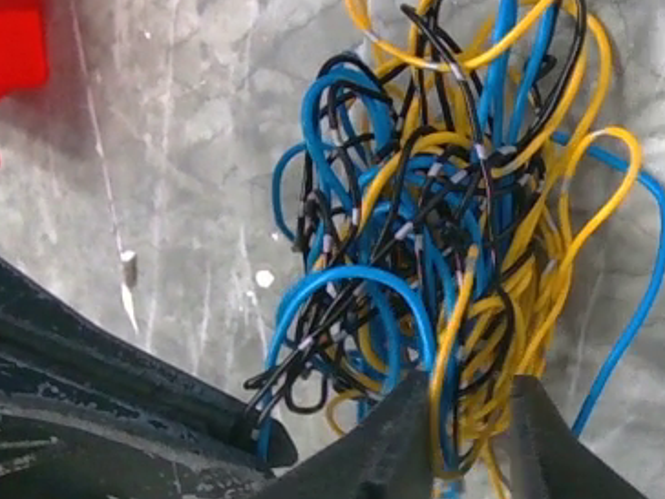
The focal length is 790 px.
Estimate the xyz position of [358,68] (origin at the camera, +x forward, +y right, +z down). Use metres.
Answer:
(0.161, 0.006, -0.036)

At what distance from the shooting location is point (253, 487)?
0.150m

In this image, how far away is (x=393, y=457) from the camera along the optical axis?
3.81 inches

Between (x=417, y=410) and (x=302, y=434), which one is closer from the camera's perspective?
(x=417, y=410)

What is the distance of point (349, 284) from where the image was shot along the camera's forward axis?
14.7cm

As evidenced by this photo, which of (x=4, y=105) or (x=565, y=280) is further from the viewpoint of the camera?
(x=4, y=105)

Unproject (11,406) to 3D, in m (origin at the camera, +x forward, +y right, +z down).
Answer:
(0.139, -0.050, 0.025)

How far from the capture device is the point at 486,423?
0.150 metres

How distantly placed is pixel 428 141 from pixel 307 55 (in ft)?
0.237

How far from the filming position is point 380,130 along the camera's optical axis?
0.498 ft

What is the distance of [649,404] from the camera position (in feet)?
0.492

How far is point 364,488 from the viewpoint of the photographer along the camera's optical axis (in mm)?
87

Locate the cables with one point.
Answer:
(463, 220)

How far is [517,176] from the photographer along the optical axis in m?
0.139

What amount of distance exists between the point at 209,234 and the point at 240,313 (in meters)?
0.026

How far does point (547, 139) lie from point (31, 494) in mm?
113

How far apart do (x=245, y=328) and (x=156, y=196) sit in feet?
0.182

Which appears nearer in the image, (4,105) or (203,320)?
(203,320)
